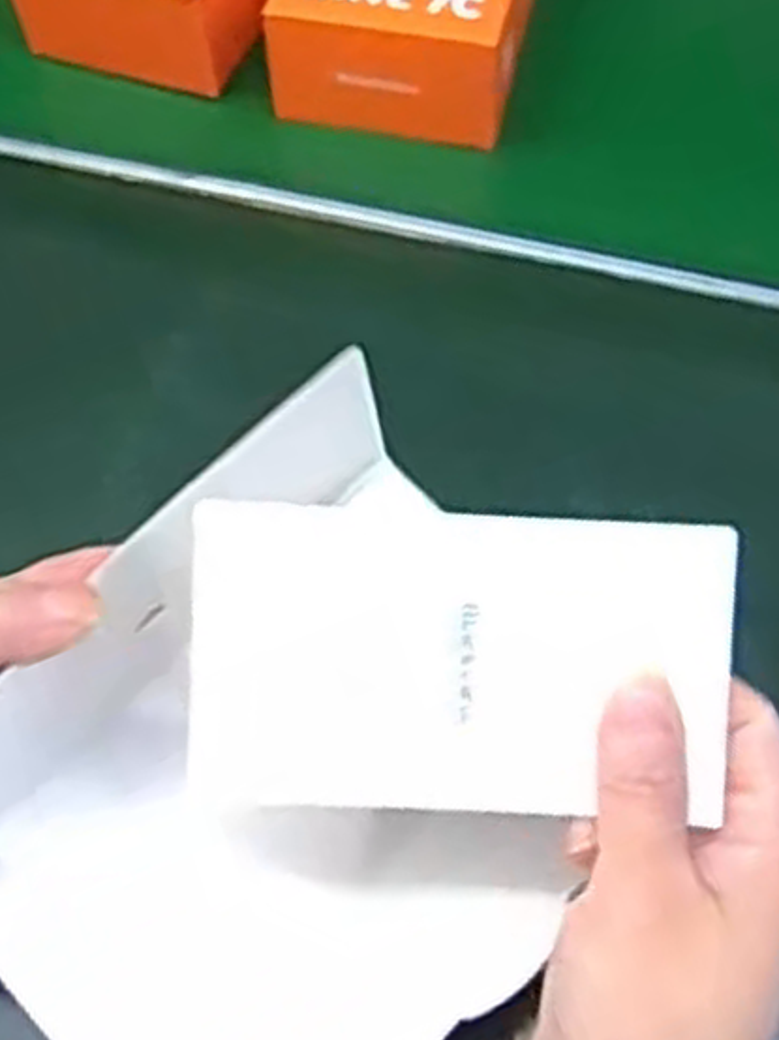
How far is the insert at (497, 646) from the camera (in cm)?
30.6
